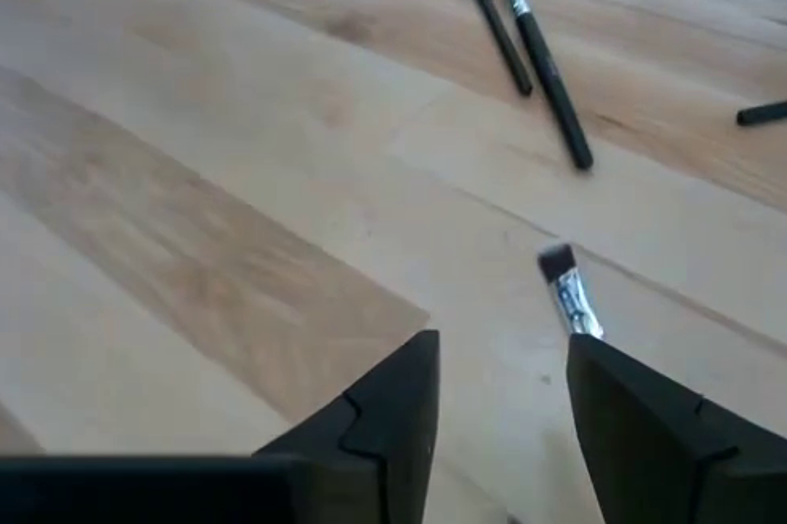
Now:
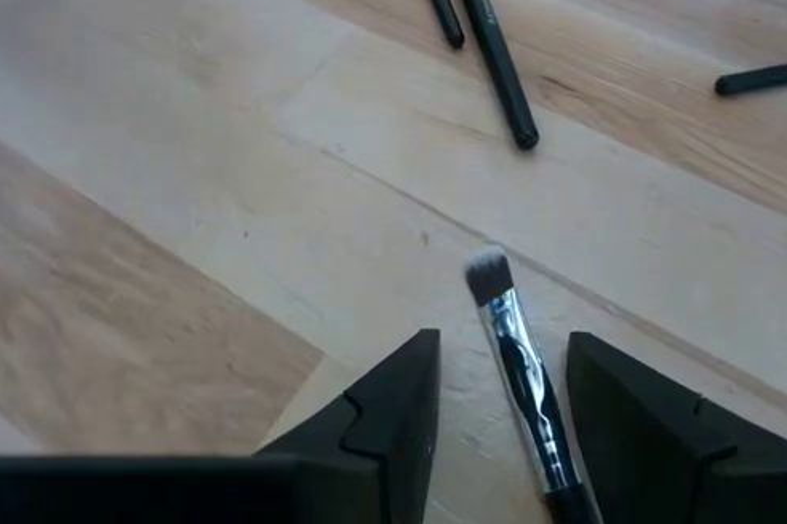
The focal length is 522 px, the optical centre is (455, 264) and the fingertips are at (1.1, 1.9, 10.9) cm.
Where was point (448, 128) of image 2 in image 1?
[522, 156]
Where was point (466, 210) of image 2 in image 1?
[537, 214]
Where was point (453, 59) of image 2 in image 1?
[525, 105]
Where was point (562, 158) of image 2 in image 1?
[613, 177]
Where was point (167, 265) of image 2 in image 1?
[313, 257]
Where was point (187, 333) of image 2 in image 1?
[331, 303]
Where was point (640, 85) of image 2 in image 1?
[676, 119]
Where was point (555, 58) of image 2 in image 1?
[606, 101]
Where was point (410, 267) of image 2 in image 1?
[494, 256]
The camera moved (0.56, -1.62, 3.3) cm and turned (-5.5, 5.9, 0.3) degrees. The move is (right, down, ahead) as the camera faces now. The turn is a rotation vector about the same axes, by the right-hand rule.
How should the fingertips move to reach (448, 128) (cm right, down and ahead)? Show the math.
Same point in image 1: (522, 156)
Lens distortion: small
With the camera's turn undone = (522, 156) rotated by (5.5, -5.9, -0.3) degrees = (468, 103)
Disparity in y = 103 − 128 = -25 px
Pixels from centre = 103 − 264 = -161 px
Depth = (focal length × move down − pixels from centre × move ahead) ÷ disparity = (522 × (-1.62) − (-161) × 3.3) ÷ (-25) = (-845.64 − (-531.3)) ÷ (-25) = -314.34 ÷ (-25) = 12.6 cm
Right of the camera = (x − centre x) × depth ÷ focal length = (448 − 455) × 12.6 ÷ 522 = -0.2 cm
Down from the camera = (y − centre y) × depth ÷ focal length = (128 − 264) × 12.6 ÷ 522 = -3.3 cm
Offset = (right, down, depth) − fingertips = (-0.2, -3.3, 12.6) − (1.1, 1.9, 10.9) = (-1.3, -5.2, 1.7) cm
Between the fingers? no
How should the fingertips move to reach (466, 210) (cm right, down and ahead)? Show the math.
Same point in image 1: (537, 214)
Lens distortion: small
With the camera's turn undone = (537, 214) rotated by (5.5, -5.9, -0.3) degrees = (483, 163)
Disparity in y = 163 − 210 = -47 px
Pixels from centre = 163 − 264 = -101 px
Depth = (focal length × move down − pixels from centre × move ahead) ÷ disparity = (522 × (-1.62) − (-101) × 3.3) ÷ (-47) = (-845.64 − (-333.3)) ÷ (-47) = -512.34 ÷ (-47) = 10.9 cm
Right of the camera = (x − centre x) × depth ÷ focal length = (466 − 455) × 10.9 ÷ 522 = 0.2 cm
Down from the camera = (y − centre y) × depth ÷ focal length = (210 − 264) × 10.9 ÷ 522 = -1.1 cm
Offset = (right, down, depth) − fingertips = (0.2, -1.1, 10.9) − (1.1, 1.9, 10.9) = (-0.9, -3.0, 0.0) cm
Between the fingers? no
